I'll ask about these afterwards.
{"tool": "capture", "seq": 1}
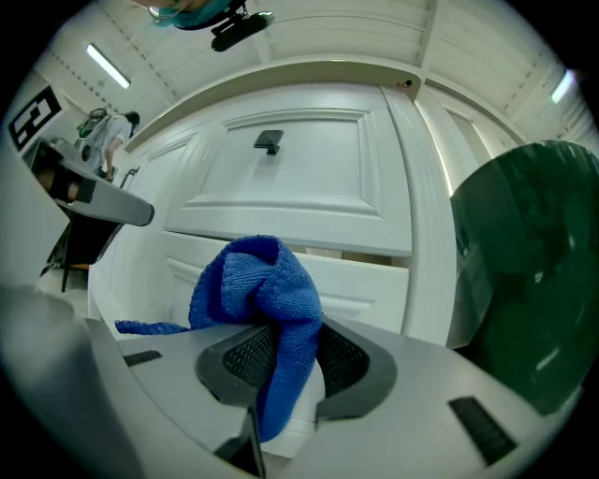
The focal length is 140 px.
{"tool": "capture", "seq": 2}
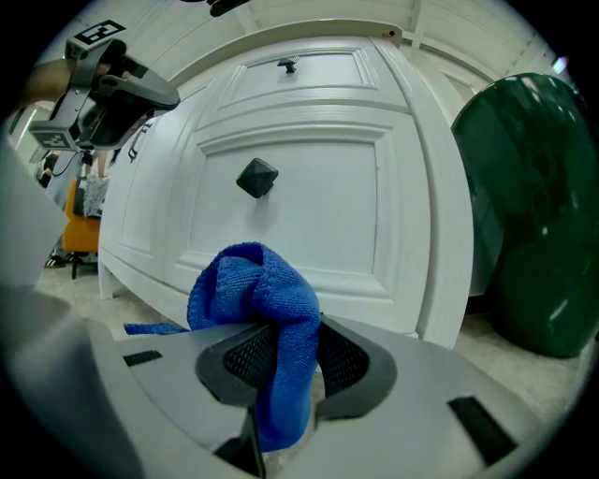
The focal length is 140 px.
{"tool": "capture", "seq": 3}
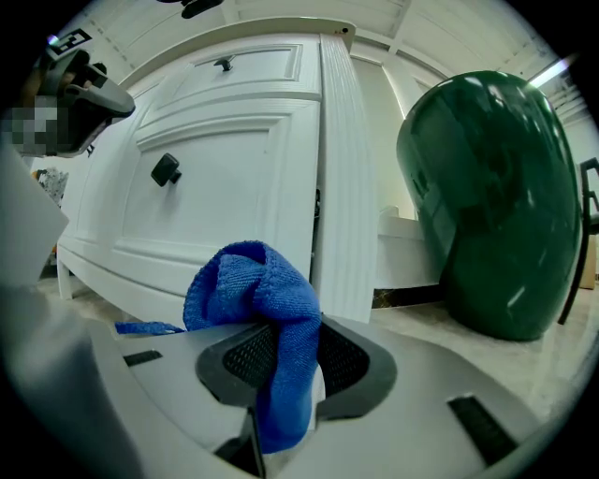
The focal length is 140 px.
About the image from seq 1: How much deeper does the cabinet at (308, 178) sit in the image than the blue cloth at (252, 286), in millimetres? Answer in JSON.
{"estimate_mm": 60}

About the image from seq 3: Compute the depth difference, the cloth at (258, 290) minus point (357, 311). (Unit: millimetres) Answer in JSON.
{"estimate_mm": -39}

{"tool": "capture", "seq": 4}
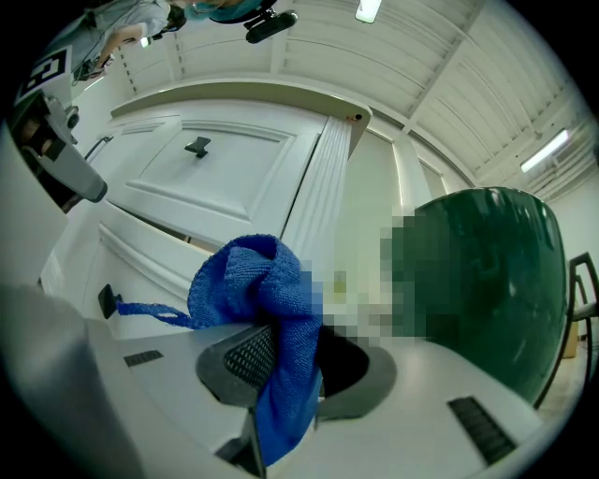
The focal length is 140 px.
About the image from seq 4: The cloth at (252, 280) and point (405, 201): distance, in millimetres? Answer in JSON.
{"estimate_mm": 1577}

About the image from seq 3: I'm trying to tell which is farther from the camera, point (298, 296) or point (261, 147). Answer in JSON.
{"estimate": "point (261, 147)"}

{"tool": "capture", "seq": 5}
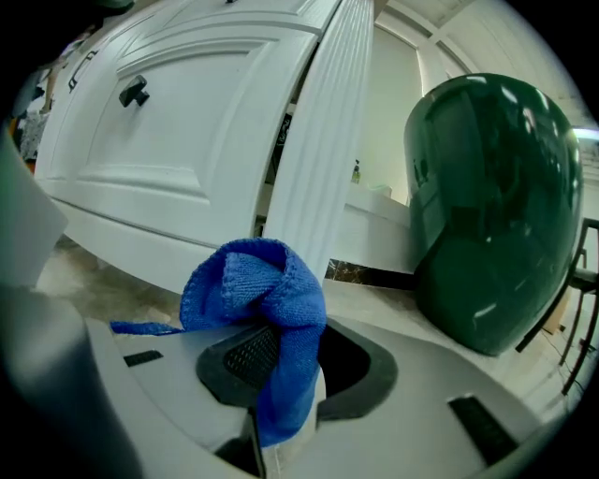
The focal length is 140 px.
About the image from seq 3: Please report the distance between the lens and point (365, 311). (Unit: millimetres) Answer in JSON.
{"estimate_mm": 115}

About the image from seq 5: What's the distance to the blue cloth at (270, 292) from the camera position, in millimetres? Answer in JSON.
{"estimate_mm": 78}

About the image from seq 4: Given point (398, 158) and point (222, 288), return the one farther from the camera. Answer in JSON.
{"estimate": "point (398, 158)"}

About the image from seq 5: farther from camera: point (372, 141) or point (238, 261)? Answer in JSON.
{"estimate": "point (372, 141)"}

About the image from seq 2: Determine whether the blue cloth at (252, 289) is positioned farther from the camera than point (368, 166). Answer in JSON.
{"estimate": false}

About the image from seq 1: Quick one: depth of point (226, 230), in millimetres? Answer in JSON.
{"estimate_mm": 131}

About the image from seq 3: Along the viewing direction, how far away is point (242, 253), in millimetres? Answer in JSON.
{"estimate_mm": 94}

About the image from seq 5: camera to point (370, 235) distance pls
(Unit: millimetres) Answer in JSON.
{"estimate_mm": 607}

